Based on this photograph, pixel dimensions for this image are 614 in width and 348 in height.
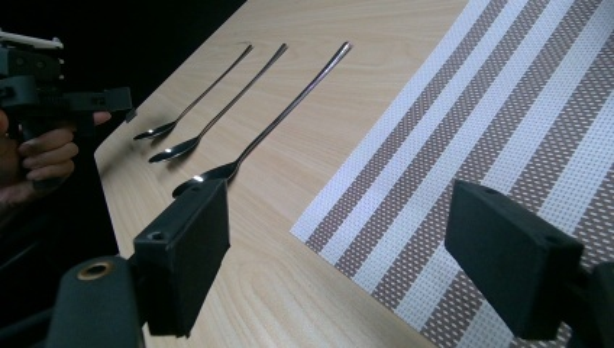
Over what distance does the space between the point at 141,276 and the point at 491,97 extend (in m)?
0.162

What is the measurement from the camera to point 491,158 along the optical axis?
0.434 feet

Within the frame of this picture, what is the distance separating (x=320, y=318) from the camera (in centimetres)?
13.1

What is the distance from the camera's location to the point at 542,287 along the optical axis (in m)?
0.061

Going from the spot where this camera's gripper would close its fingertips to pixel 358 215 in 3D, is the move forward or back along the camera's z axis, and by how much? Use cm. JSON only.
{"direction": "forward", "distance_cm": 4.0}

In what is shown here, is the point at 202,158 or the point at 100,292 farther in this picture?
the point at 202,158

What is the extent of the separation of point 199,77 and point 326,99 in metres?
0.290

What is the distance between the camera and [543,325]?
0.206 ft

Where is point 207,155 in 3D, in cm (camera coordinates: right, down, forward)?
(-8.8, -1.6, 28.1)

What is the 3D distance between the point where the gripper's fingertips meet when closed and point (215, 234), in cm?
4.4

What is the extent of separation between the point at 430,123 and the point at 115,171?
1.263 feet

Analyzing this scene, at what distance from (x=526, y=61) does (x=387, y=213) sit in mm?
102

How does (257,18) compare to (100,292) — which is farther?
(257,18)

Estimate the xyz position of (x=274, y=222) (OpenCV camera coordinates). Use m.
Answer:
(-0.018, 0.028, 0.181)

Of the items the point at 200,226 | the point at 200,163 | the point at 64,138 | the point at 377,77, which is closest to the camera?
the point at 200,226

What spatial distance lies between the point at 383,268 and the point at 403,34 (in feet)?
0.581

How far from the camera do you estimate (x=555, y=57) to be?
0.477 ft

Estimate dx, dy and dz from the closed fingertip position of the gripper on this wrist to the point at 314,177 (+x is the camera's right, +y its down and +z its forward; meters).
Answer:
(-0.004, -0.004, 0.073)

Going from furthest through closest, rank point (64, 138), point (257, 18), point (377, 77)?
1. point (257, 18)
2. point (64, 138)
3. point (377, 77)

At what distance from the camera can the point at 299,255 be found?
15.7 cm

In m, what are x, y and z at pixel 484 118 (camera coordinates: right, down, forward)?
(0.083, -0.026, 0.146)

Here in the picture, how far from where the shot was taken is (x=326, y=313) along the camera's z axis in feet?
0.427

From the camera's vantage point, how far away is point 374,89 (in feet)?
0.679

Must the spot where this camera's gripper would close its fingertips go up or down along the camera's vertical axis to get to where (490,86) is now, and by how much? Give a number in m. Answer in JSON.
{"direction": "up", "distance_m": 0.050}

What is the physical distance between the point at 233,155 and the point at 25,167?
0.265 metres

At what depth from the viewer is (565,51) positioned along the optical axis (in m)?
0.144

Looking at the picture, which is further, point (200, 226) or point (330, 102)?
point (330, 102)
